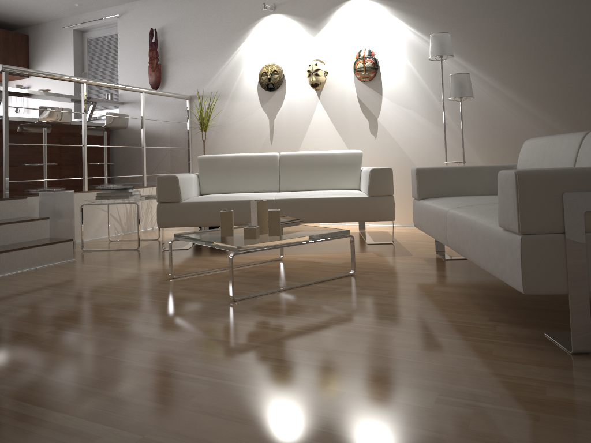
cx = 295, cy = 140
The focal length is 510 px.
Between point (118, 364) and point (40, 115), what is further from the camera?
point (40, 115)

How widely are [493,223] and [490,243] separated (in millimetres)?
78

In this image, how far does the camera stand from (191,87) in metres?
6.05

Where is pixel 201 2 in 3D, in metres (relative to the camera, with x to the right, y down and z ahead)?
(-1.12, -1.65, 6.02)

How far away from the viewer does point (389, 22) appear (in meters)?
4.95

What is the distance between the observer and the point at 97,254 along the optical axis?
380cm

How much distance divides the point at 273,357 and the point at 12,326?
1170 millimetres

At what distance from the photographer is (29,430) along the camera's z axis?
48.1 inches

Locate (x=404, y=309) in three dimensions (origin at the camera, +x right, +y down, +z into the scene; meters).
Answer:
(0.46, 0.71, 2.12)

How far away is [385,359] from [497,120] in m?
3.38

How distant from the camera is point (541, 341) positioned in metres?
1.70

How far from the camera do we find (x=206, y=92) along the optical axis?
5952 millimetres

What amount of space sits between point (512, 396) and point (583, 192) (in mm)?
667

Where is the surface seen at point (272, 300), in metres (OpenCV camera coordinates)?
(-0.11, 0.74, 2.33)

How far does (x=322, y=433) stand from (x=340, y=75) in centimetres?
425

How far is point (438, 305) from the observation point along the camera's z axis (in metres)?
2.16

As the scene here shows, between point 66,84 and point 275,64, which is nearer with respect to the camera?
point 275,64

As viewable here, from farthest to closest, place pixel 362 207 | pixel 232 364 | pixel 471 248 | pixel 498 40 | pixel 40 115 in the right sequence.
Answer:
pixel 40 115 → pixel 498 40 → pixel 362 207 → pixel 471 248 → pixel 232 364

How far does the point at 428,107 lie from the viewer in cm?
476

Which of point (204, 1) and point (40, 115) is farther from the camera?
point (204, 1)

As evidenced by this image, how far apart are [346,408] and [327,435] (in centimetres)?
14

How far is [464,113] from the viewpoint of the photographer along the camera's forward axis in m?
4.61

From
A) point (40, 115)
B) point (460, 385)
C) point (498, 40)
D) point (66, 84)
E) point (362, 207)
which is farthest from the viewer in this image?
point (66, 84)
